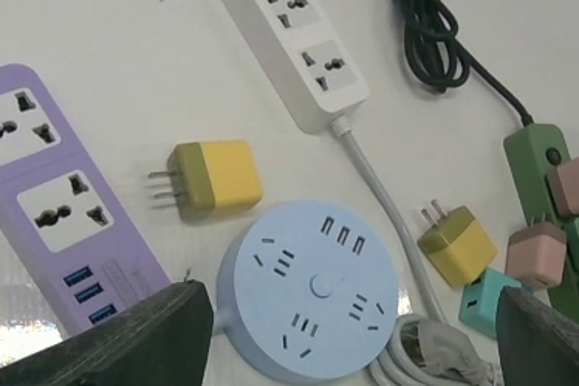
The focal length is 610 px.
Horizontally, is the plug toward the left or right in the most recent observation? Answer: right
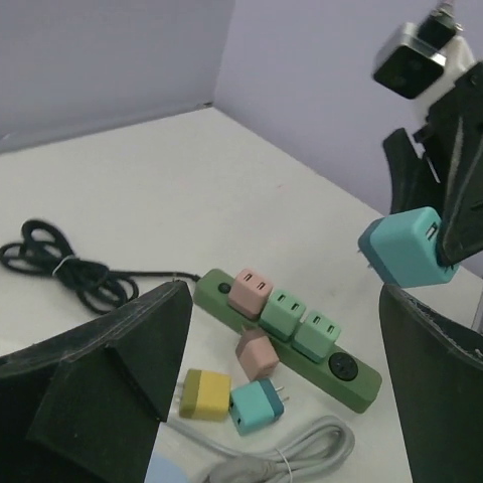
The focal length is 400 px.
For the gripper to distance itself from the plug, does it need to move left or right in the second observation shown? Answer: left
